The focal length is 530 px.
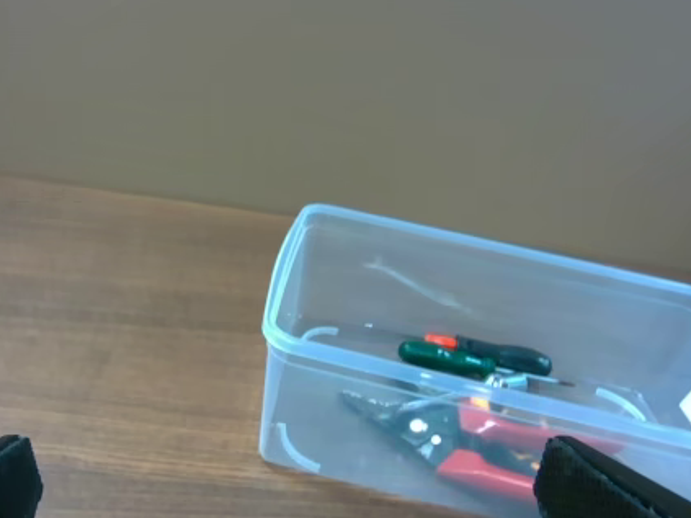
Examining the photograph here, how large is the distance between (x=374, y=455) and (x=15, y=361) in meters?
0.237

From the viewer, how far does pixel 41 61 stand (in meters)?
0.520

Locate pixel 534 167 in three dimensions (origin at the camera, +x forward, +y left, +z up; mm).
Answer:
(641, -217, 105)

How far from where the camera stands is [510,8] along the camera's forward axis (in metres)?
0.553

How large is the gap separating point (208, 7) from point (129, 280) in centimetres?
28.2

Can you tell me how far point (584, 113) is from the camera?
0.617 metres

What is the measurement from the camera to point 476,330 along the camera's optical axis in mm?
437

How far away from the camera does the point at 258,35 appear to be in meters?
0.534

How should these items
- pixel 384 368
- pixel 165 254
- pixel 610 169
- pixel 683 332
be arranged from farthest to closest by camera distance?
pixel 610 169, pixel 165 254, pixel 683 332, pixel 384 368

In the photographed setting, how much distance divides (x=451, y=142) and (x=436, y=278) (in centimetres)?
25.0

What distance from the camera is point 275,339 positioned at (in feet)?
0.822

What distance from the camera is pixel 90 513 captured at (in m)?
0.246

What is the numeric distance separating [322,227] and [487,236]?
1.103ft

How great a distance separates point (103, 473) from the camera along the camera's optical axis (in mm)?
268

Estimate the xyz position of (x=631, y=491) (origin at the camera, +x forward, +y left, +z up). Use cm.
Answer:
(7.5, -3.9, -3.2)

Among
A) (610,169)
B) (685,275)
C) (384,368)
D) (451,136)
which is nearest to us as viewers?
(384,368)

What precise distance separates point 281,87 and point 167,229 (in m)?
0.192

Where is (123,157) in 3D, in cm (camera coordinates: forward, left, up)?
(57.7, 25.0, 11.4)

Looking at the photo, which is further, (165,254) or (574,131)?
(574,131)

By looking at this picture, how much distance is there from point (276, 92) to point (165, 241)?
0.197 metres

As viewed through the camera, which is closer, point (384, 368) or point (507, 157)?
point (384, 368)

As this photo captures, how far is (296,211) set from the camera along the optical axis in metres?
0.632

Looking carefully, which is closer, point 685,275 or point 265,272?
point 265,272
